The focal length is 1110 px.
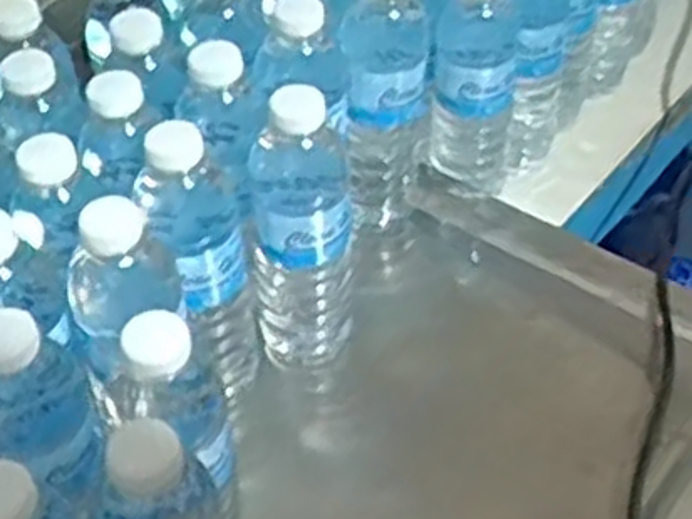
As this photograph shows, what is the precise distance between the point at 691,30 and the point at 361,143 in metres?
0.550

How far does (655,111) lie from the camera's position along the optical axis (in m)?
1.033

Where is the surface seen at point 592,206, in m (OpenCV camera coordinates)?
(0.217, -0.047, 0.991)

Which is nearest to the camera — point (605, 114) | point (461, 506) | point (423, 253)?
point (461, 506)

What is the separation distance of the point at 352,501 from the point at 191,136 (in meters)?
0.252

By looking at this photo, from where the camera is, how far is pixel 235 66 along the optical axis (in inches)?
25.13

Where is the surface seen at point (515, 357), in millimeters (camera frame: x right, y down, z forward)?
(112, 65, 746)

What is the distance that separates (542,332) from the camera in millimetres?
759

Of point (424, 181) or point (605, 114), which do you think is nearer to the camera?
point (424, 181)

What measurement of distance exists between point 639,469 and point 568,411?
5.5 centimetres

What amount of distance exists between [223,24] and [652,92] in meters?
0.480

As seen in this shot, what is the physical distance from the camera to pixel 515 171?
0.907m

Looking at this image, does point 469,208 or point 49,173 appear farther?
point 469,208

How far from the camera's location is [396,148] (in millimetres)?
778

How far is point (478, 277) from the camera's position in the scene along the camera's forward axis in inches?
31.39

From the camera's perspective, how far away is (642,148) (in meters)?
0.975

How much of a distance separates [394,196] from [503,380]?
16.4cm

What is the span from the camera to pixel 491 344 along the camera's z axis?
2.479 ft

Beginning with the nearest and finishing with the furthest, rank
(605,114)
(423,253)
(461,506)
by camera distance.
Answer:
(461,506) → (423,253) → (605,114)

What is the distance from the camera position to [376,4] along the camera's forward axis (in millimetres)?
738

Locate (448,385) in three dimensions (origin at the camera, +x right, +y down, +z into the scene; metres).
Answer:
(0.066, 0.083, 0.733)

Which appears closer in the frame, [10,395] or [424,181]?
[10,395]

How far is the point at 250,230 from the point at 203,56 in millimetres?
106
